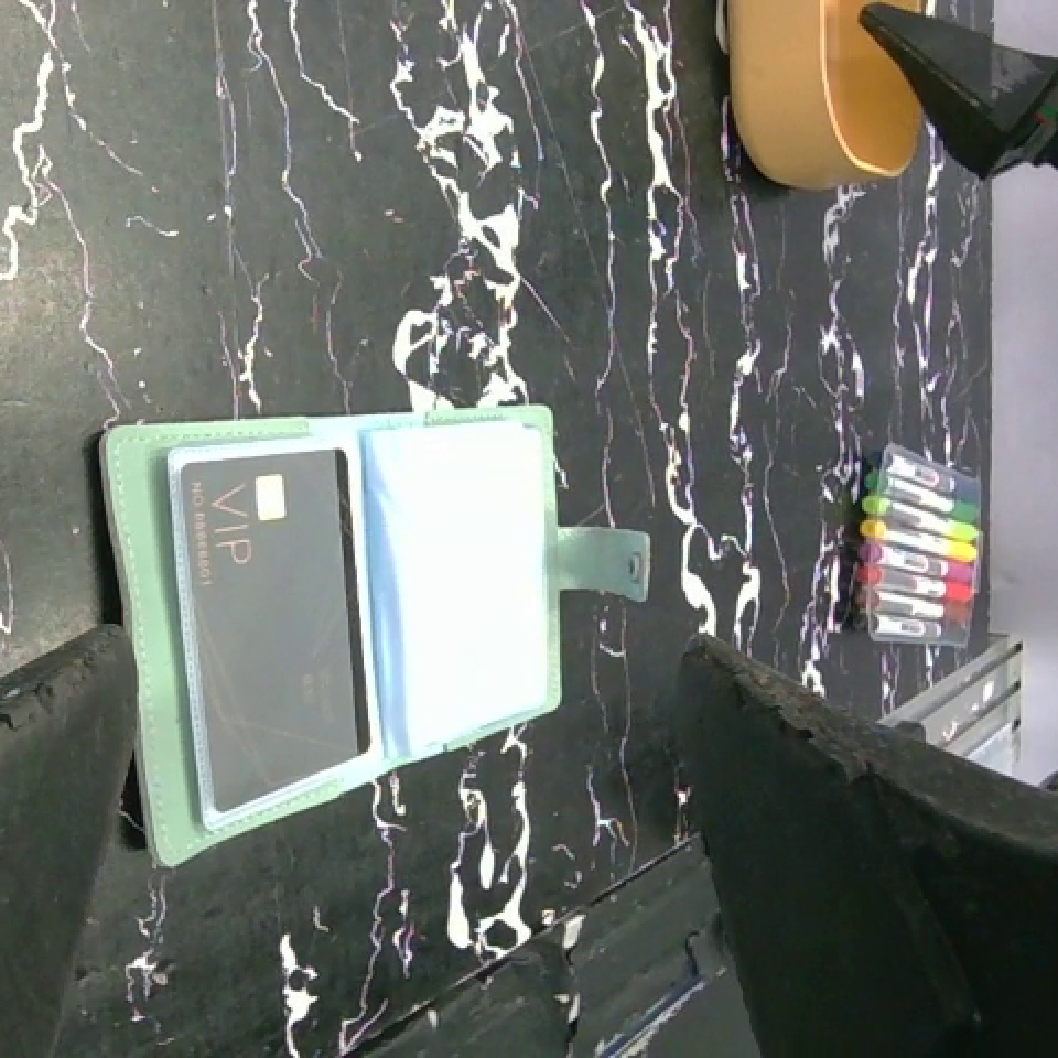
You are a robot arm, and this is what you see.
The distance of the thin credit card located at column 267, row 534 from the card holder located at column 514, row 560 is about 10cm.
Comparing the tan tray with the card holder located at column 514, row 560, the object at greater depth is the tan tray.
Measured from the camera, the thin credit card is 24cm away.
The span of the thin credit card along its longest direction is 9cm.
